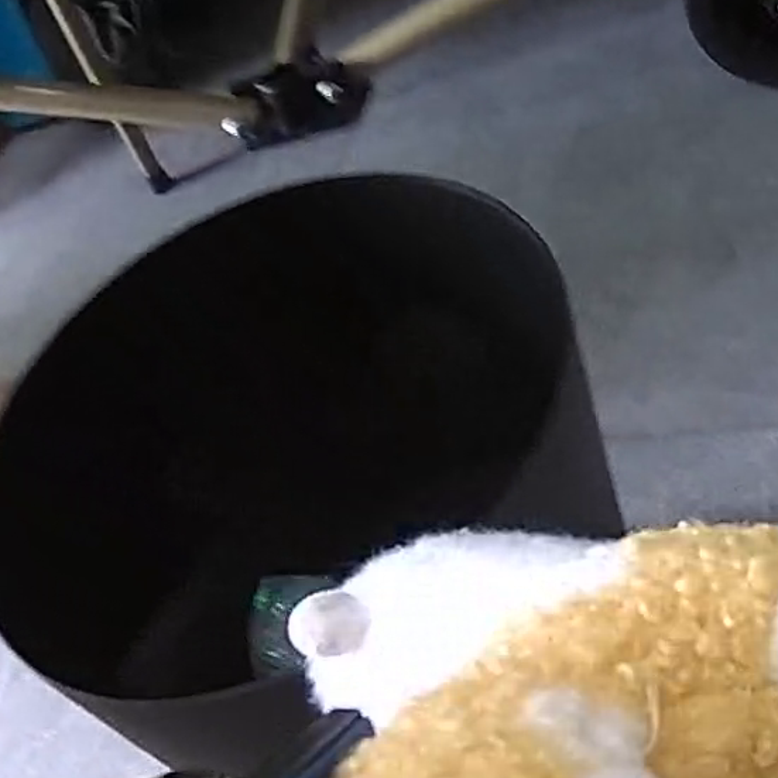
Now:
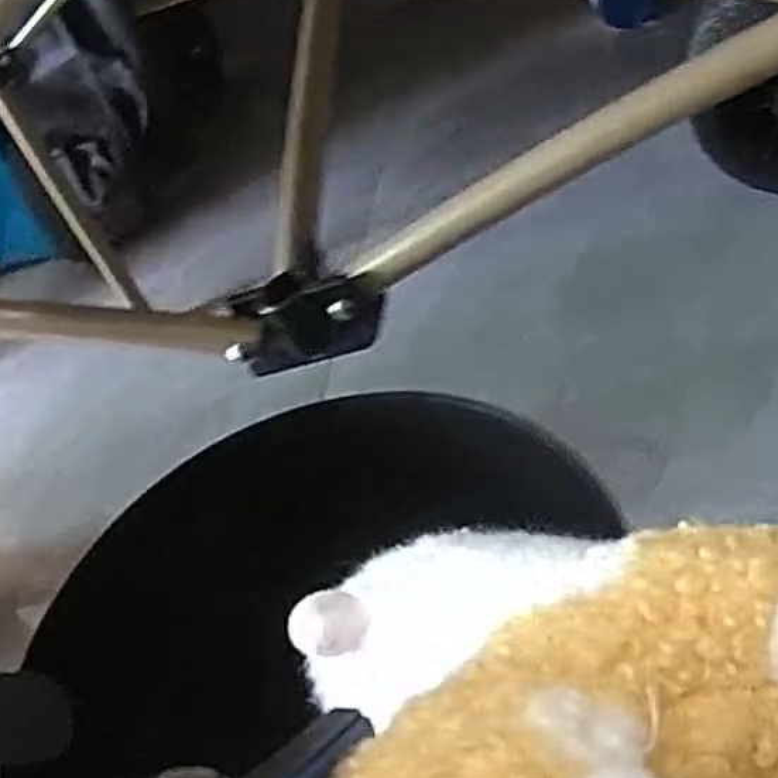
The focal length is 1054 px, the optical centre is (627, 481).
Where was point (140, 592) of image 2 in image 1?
[125, 350]
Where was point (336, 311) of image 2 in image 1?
[325, 92]
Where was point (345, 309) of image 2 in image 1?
[333, 93]
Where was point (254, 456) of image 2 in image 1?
[242, 232]
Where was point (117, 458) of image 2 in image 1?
hidden
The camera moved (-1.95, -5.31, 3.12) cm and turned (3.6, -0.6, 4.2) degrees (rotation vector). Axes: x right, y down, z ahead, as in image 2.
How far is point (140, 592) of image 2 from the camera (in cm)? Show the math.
Same point in image 1: (125, 350)
Lens distortion: too large to triangulate
Depth by eye ≈ 35.2 cm
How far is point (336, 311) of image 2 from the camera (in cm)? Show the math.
Same point in image 1: (325, 92)
Lens distortion: too large to triangulate
Depth by eye ≈ 32.3 cm
